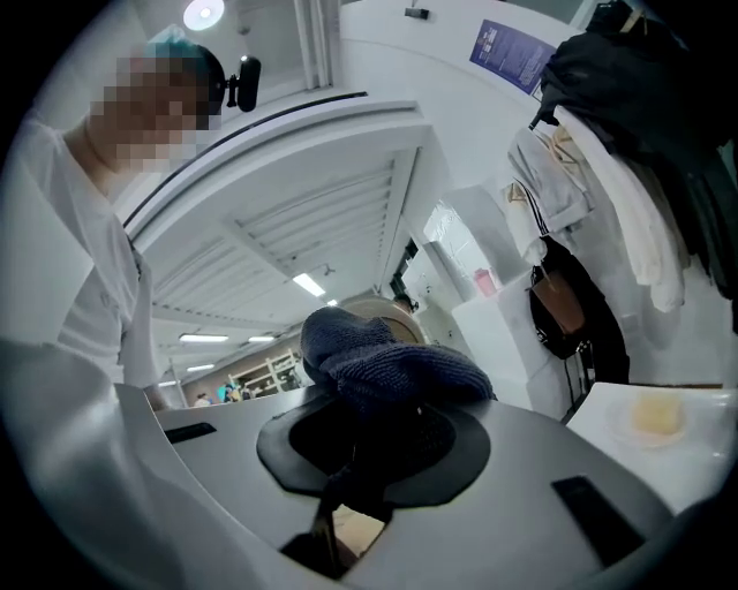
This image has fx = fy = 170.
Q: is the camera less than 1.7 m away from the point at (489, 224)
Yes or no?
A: yes
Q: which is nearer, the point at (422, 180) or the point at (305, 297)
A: the point at (422, 180)
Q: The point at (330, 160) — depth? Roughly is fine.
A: approximately 1.10 m
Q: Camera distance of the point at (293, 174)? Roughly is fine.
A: approximately 1.07 m
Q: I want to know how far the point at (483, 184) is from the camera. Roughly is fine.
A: approximately 0.97 m
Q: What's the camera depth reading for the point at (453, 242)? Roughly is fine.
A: approximately 1.08 m
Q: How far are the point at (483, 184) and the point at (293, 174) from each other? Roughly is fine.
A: approximately 1.37 m
